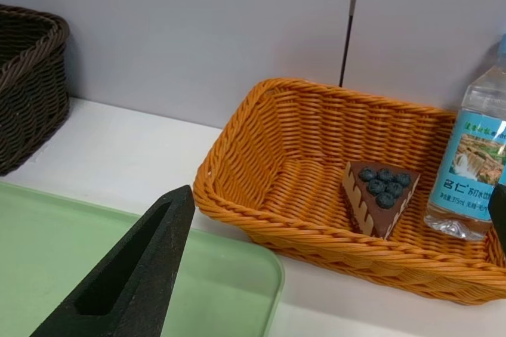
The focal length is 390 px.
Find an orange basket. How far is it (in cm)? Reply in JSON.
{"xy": [305, 126], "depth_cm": 41.8}
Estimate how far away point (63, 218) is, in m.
0.366
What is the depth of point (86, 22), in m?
0.417
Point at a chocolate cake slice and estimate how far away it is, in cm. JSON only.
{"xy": [379, 185], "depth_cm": 34.0}
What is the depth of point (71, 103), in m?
0.497
